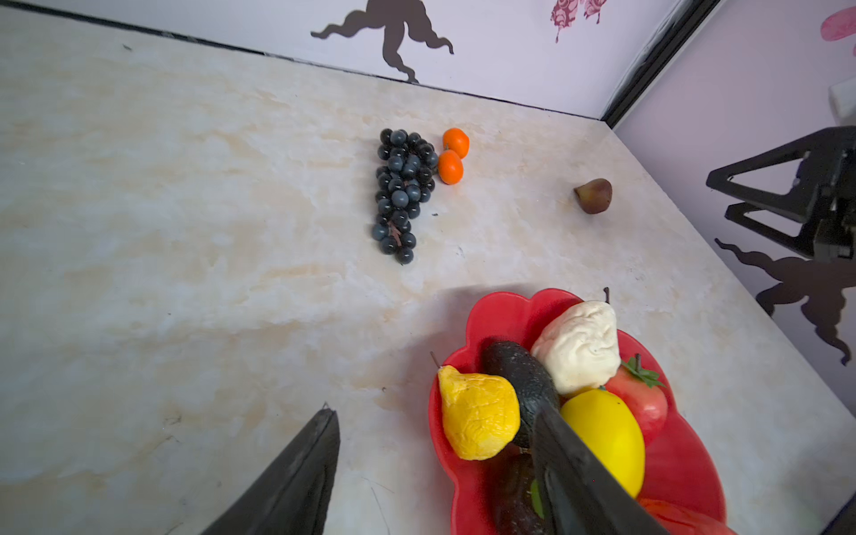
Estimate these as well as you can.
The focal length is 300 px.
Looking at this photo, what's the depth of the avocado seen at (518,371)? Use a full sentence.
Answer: From the lens, the avocado seen at (518,371) is about 0.244 m away.
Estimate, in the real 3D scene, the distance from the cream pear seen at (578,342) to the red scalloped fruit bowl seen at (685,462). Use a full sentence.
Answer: distance from the cream pear seen at (578,342) to the red scalloped fruit bowl seen at (685,462) is roughly 0.143 m
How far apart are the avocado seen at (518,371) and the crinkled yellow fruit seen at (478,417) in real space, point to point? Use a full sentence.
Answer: Between the avocado seen at (518,371) and the crinkled yellow fruit seen at (478,417), the distance is 0.065 m.
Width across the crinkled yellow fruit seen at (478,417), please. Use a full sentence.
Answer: The crinkled yellow fruit seen at (478,417) is approximately 0.053 m in width.
